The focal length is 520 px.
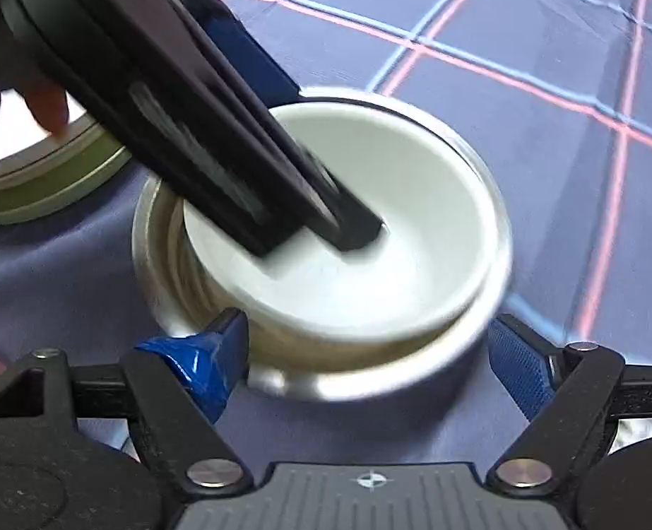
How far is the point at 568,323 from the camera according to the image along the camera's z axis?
22.5 cm

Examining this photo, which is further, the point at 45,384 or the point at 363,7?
the point at 363,7

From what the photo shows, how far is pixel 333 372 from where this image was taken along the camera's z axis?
0.16m

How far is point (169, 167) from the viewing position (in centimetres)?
10.9

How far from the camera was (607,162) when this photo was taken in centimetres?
27.9

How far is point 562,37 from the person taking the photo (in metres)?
0.35

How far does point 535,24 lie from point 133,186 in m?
0.31

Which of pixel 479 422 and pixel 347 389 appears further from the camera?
pixel 479 422

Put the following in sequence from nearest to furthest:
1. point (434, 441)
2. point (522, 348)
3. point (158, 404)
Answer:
1. point (158, 404)
2. point (522, 348)
3. point (434, 441)

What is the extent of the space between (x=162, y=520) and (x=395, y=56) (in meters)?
0.33

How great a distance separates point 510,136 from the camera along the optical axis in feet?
0.95

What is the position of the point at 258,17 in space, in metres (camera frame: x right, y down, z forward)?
(-0.052, -0.176, 0.348)

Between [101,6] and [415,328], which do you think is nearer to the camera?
[101,6]

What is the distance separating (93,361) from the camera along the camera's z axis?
0.702 ft

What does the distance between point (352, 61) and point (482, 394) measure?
22.5cm

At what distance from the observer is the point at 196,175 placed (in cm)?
11.3

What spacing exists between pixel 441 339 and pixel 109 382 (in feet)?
0.32

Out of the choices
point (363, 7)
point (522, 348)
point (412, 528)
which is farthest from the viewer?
point (363, 7)

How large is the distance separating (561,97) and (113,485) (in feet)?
1.11

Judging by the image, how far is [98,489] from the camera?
55 mm

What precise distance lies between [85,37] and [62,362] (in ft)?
0.20

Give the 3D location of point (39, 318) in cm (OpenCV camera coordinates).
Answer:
(-13.5, 2.9, 22.3)

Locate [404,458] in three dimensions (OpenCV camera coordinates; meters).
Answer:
(0.028, 0.075, 0.192)
